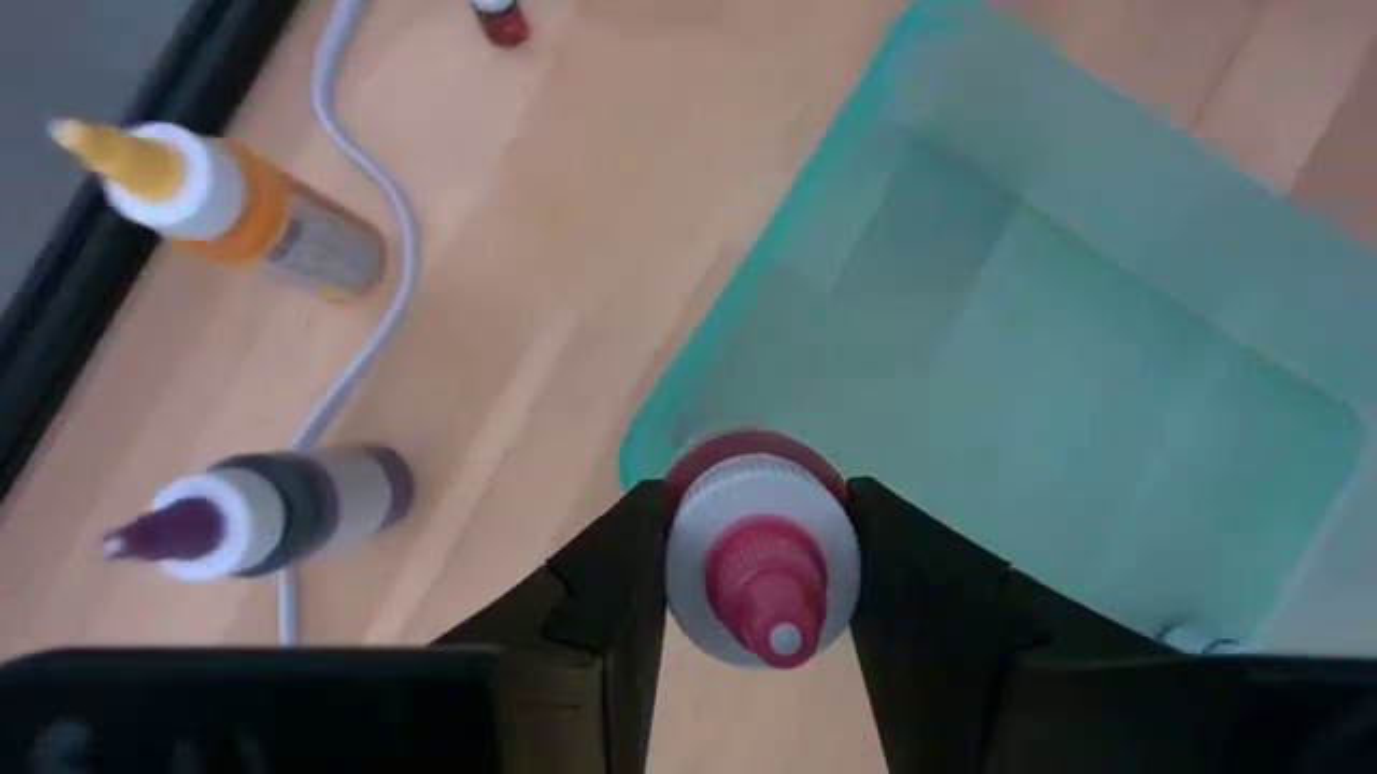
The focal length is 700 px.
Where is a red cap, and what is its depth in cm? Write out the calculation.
Location: (767, 566)
Edge pixels: (765, 517), (765, 663)
Span in the image = 663 - 517 = 146 px
Physical span ≈ 1.7 cm
Depth = focal length · physical span / span in the image = 700 · 1.7 / 146 = 8.2 cm
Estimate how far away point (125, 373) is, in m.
0.267
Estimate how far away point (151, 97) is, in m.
0.256
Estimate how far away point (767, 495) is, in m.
0.088
